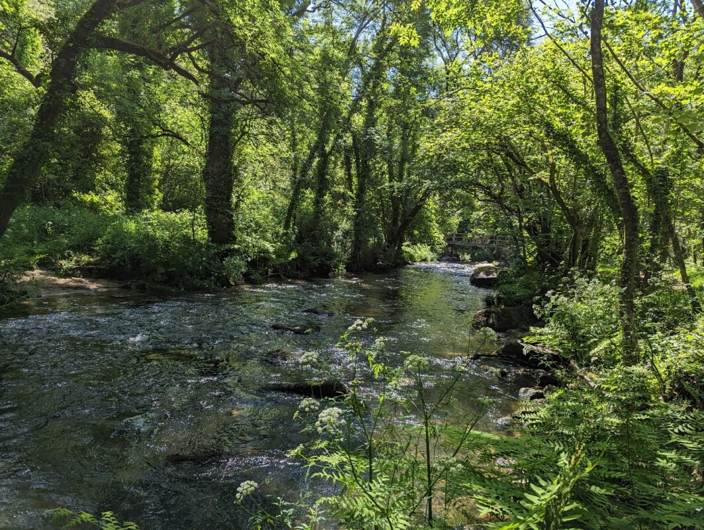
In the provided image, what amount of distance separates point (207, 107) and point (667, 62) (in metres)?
14.2

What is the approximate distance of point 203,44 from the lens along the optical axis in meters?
13.1

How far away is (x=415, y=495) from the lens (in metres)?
2.56

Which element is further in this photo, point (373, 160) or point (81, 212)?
point (373, 160)

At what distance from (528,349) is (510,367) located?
1140 millimetres

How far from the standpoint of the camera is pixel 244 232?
1750 centimetres

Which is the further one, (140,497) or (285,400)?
(285,400)

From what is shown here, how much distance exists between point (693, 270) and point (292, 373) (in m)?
11.4

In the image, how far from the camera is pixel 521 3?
22.0ft

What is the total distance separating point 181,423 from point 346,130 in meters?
18.6

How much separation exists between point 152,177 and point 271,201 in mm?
7568

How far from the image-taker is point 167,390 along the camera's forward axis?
6.18 meters

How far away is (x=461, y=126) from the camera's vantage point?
1276cm

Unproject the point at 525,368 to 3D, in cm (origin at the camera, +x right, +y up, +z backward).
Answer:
(389, -232, -874)

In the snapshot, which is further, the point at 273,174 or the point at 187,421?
the point at 273,174

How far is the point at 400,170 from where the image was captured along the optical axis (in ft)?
89.7

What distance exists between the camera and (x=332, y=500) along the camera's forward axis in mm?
2412

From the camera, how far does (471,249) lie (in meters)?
49.9

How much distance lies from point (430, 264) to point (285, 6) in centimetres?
2755

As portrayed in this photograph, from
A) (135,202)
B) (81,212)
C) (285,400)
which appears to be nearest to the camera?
(285,400)

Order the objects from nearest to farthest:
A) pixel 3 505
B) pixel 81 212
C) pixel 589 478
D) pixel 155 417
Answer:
pixel 589 478, pixel 3 505, pixel 155 417, pixel 81 212

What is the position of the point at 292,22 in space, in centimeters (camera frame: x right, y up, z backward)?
(-220, 894, -1441)

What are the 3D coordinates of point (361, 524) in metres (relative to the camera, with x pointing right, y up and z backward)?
(0.05, -1.53, -2.30)
